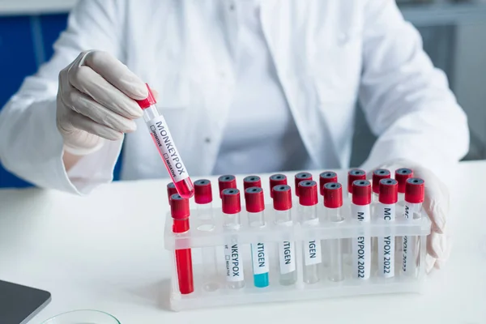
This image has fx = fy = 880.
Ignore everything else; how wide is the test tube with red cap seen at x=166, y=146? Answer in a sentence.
That'd be about 15 mm.

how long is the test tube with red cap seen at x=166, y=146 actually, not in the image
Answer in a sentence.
It comes to about 105 mm.

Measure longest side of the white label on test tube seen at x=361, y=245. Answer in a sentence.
It's 64 mm long.

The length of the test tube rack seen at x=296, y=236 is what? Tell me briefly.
close to 220 mm

